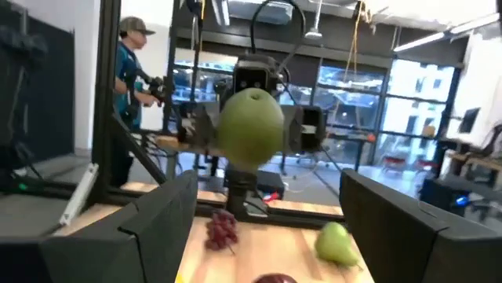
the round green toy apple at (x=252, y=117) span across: 6.6 cm.
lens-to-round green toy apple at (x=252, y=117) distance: 22.0 cm.
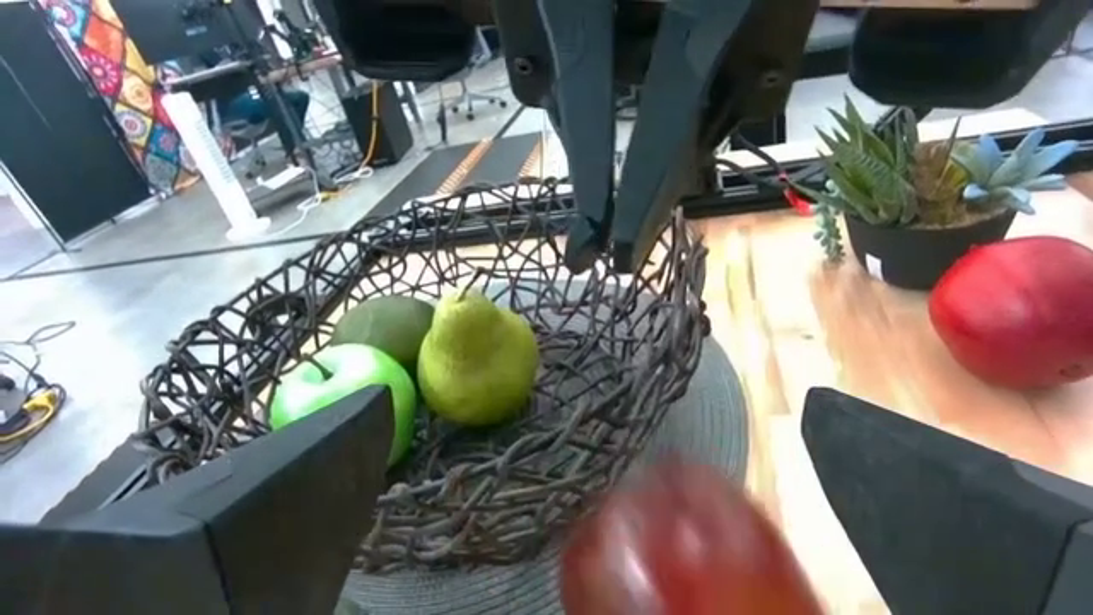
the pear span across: 7.0 cm.
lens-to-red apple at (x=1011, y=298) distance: 27.3 cm.
